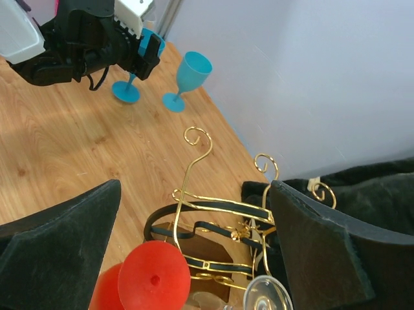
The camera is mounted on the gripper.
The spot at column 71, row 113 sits 587 millimetres from the camera.
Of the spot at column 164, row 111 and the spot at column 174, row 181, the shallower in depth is the spot at column 174, row 181.
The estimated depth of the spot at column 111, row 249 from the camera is 484 millimetres.
